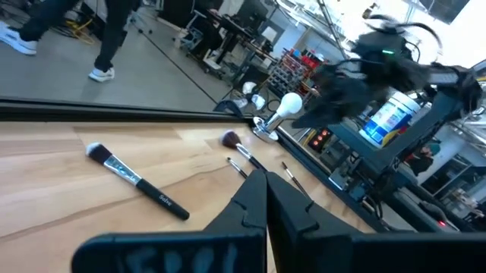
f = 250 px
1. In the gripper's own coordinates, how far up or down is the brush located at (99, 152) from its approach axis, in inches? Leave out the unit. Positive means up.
-1.7
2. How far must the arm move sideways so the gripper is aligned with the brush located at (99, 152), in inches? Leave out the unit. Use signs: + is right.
-6.3
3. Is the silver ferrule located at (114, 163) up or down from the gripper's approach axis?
down
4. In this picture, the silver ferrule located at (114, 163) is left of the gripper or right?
left
